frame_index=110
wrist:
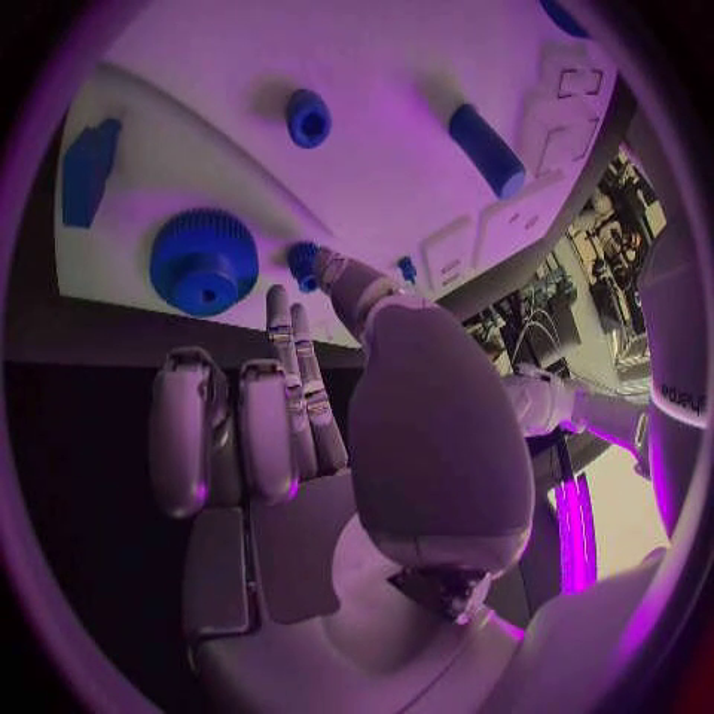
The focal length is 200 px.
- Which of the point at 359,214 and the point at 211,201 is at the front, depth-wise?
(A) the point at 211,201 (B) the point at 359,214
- (A) the point at 211,201
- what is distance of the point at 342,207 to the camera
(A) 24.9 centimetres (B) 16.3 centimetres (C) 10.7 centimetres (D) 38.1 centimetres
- (C) 10.7 centimetres
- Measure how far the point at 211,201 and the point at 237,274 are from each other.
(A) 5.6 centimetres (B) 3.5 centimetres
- (B) 3.5 centimetres
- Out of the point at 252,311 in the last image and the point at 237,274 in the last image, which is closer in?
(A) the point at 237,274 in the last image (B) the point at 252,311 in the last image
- (A) the point at 237,274 in the last image
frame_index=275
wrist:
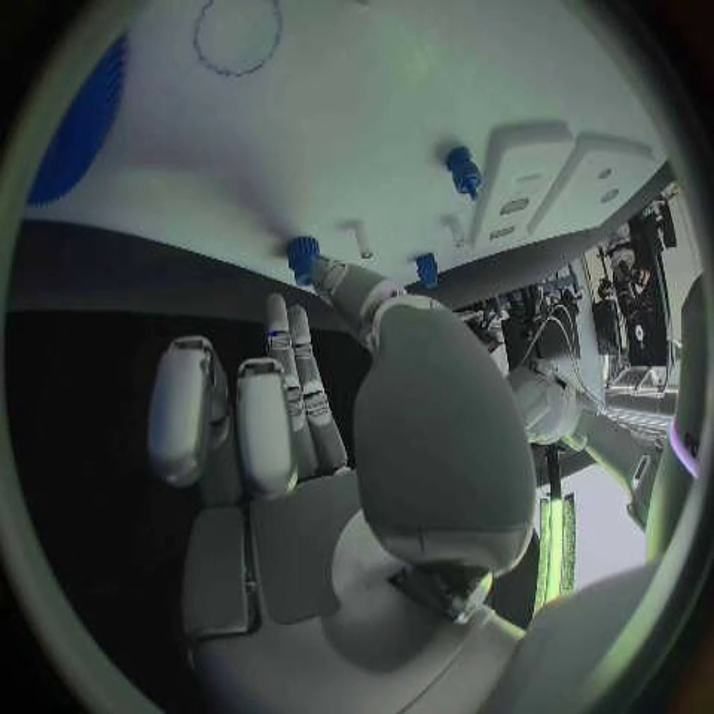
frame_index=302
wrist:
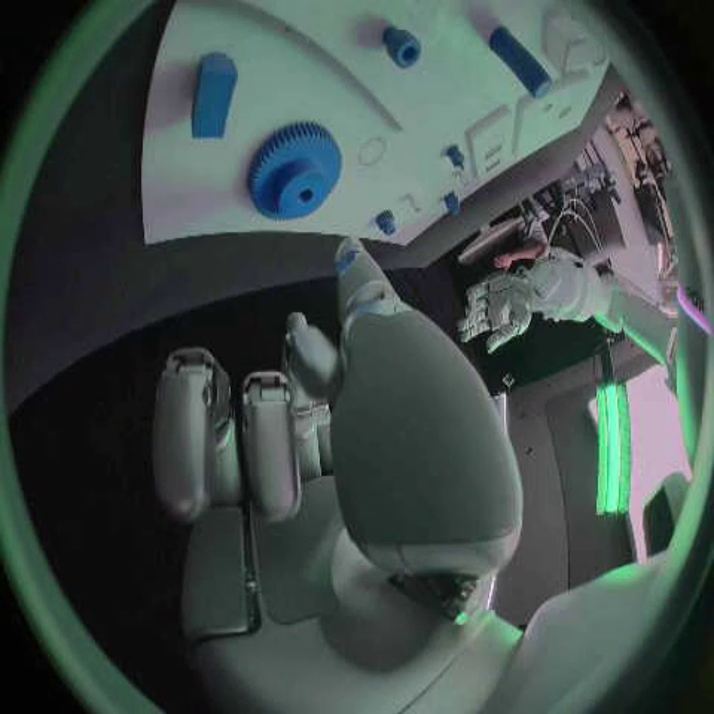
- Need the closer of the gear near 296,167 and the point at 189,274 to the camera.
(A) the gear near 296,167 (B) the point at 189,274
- (A) the gear near 296,167
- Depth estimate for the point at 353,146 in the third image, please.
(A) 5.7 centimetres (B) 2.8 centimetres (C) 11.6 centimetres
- (C) 11.6 centimetres
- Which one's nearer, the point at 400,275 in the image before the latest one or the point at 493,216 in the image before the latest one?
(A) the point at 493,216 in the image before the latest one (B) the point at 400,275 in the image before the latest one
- (A) the point at 493,216 in the image before the latest one
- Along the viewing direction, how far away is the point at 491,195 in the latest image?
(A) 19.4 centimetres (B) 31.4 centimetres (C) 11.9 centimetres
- (B) 31.4 centimetres
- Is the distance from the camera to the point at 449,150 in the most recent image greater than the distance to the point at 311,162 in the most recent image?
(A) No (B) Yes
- (B) Yes
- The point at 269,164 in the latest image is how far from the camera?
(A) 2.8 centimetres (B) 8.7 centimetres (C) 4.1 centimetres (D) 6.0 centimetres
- (B) 8.7 centimetres
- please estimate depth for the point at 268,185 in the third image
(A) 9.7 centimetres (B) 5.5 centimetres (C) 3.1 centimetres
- (A) 9.7 centimetres
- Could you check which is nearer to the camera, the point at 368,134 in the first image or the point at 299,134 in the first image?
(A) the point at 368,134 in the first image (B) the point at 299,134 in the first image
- (B) the point at 299,134 in the first image
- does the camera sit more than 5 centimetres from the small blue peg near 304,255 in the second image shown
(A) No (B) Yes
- (B) Yes
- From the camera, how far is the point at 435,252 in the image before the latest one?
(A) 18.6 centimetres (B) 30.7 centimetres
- (A) 18.6 centimetres
